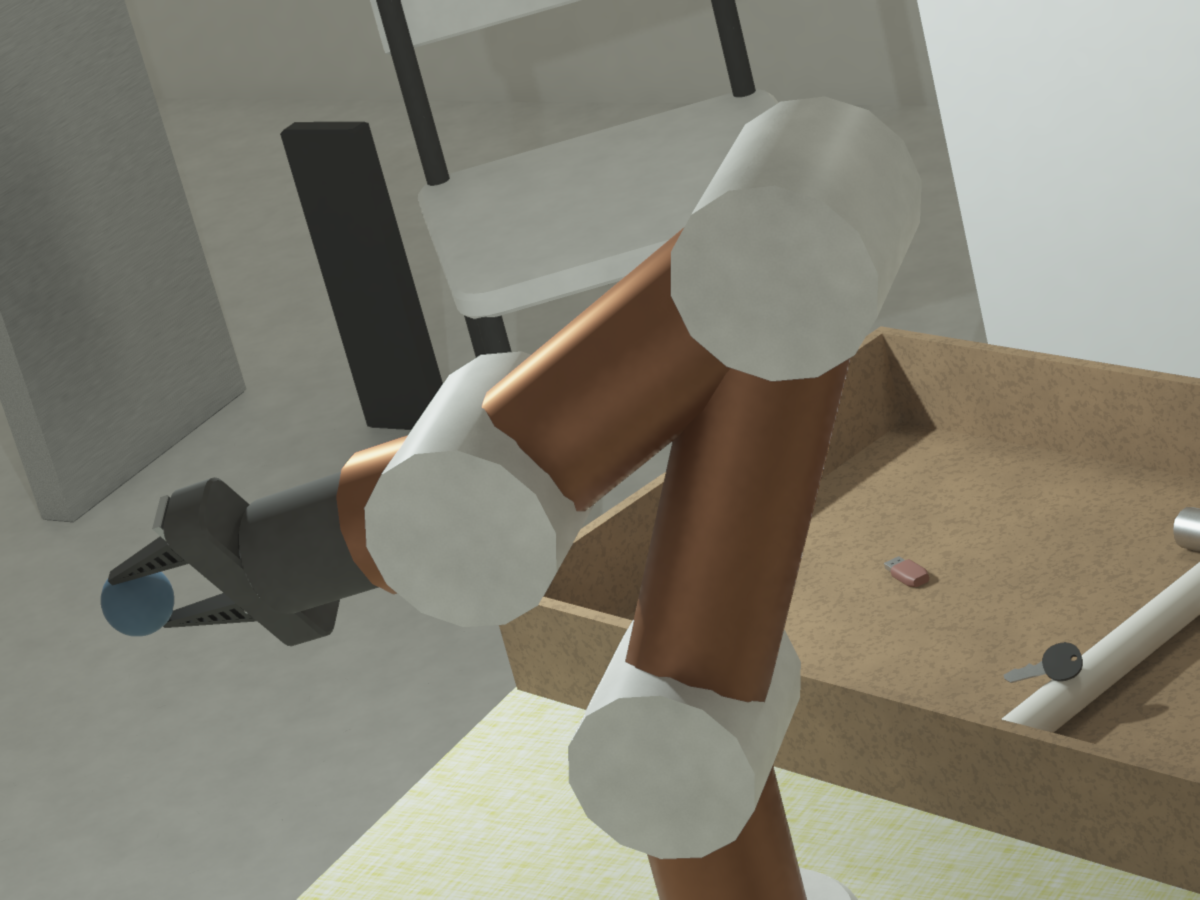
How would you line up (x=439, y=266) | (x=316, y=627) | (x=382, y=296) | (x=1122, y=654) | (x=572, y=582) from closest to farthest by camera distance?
(x=316, y=627), (x=1122, y=654), (x=572, y=582), (x=382, y=296), (x=439, y=266)

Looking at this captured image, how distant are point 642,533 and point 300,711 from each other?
161.3cm

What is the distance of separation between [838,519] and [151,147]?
2.39 meters

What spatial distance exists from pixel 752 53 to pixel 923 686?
3258 millimetres

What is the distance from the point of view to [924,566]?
2.15 meters

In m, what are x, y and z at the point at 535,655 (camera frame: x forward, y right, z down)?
(2.098, -0.042, 0.133)

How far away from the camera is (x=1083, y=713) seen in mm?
1933

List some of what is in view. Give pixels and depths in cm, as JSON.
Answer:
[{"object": "plug", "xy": [907, 572], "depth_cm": 212.4}, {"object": "key", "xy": [1051, 665], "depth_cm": 192.6}]

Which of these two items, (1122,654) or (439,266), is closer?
(1122,654)

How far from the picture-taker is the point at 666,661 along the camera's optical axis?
1641 mm

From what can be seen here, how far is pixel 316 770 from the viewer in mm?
3596

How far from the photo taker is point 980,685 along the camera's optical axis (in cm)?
199.1

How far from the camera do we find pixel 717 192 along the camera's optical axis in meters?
1.50

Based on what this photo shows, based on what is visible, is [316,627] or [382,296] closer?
[316,627]

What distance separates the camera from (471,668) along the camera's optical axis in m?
3.72

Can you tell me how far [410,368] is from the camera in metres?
4.31

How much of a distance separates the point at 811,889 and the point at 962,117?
96.5 centimetres

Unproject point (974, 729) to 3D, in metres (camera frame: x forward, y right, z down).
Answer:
(1.816, 0.210, 0.156)
